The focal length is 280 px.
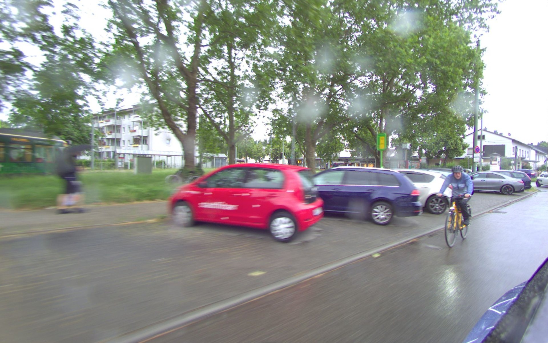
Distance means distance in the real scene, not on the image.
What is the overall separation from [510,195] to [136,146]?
52807 mm

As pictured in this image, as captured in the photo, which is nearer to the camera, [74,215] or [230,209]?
[230,209]

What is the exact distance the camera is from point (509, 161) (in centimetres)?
5200

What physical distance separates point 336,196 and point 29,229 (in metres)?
6.95

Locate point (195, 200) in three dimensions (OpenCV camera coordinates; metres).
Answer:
(-1.65, 0.68, 6.24)

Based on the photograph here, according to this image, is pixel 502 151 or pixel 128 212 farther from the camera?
pixel 502 151

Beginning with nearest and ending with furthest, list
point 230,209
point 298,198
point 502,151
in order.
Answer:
point 298,198 < point 230,209 < point 502,151

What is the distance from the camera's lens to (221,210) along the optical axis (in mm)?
5995

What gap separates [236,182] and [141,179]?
487 inches

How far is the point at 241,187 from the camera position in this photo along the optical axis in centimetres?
585

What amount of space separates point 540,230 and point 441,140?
53160mm

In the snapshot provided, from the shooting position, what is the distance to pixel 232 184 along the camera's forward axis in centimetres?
604

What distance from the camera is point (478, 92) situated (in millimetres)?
29013

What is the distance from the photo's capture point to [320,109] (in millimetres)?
17121

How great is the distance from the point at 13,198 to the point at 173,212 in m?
4.46

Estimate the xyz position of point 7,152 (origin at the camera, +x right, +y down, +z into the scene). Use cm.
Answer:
(-1656, -93, 1785)

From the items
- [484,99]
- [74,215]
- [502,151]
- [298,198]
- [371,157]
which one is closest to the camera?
[298,198]

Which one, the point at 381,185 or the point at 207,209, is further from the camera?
the point at 381,185

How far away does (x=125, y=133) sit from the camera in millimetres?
58349

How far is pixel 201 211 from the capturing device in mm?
6194

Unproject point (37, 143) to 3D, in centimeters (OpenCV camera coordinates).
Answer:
(-1633, -166, 1988)

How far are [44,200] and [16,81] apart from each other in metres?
6.19

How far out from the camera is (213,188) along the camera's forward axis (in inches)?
240
